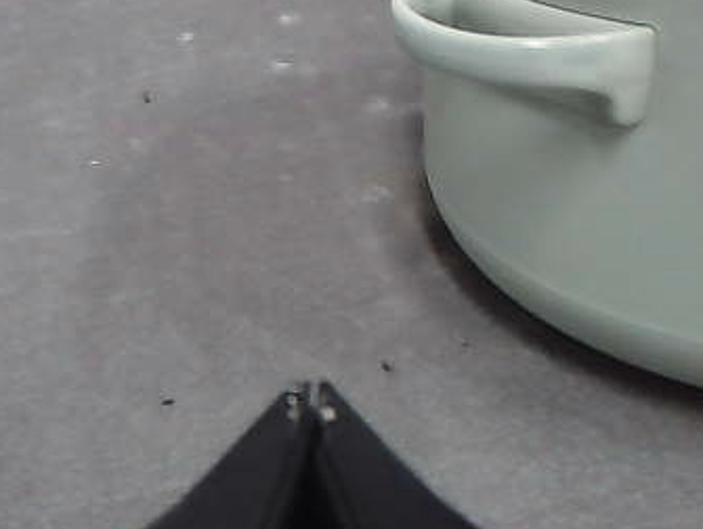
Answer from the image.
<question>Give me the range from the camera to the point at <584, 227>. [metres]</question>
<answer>About 0.260 metres</answer>
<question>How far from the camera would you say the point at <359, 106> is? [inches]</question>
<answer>About 18.7 inches</answer>
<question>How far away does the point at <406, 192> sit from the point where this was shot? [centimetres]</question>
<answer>About 40.5 centimetres</answer>
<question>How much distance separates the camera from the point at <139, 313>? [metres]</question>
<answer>About 0.350 metres</answer>
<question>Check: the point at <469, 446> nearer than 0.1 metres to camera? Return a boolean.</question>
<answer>False</answer>
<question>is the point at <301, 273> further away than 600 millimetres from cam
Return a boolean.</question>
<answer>False</answer>
